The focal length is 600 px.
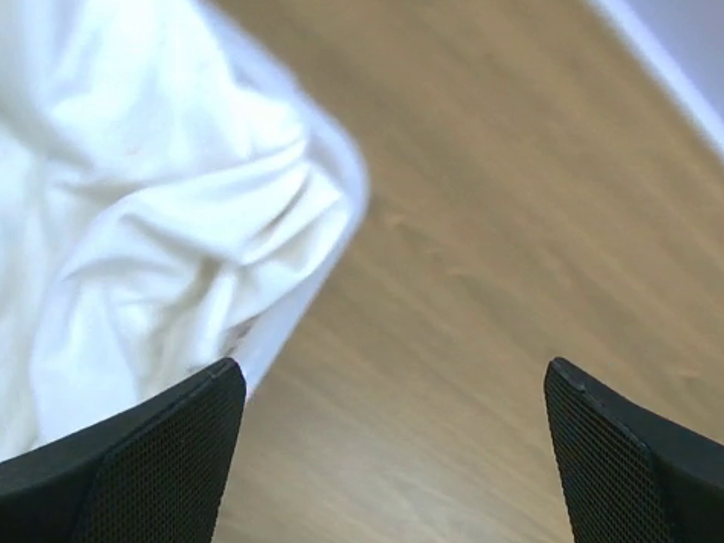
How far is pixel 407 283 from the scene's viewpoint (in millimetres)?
403

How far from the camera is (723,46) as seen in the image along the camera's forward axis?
53.7 centimetres

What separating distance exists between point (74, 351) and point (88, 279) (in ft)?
0.098

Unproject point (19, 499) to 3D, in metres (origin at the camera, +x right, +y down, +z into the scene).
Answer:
(-0.040, 0.026, 0.071)

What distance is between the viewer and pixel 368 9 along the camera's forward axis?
43.0cm

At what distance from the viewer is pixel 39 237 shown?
11.15 inches

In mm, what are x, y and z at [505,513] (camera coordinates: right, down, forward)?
(99, 167, 399)

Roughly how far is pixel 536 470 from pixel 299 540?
17.6cm

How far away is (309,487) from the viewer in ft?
1.162

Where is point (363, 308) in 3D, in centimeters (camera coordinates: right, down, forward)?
(0.2, 2.4, 38.8)

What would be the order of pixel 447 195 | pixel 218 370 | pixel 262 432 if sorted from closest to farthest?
pixel 218 370 → pixel 262 432 → pixel 447 195

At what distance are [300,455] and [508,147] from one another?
0.272 meters

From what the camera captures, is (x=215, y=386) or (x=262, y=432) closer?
(x=215, y=386)

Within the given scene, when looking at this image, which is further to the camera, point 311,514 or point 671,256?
point 671,256

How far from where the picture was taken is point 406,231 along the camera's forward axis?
41.0 cm

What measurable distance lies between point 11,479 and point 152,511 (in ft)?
0.087

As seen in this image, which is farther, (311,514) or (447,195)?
(447,195)

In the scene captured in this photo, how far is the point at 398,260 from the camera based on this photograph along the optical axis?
1.325 feet

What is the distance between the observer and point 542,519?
409 millimetres

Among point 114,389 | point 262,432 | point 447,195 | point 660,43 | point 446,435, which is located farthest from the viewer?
point 660,43

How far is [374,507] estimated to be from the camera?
365mm

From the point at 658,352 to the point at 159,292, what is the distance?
403 millimetres

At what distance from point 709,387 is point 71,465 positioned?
1.779 ft
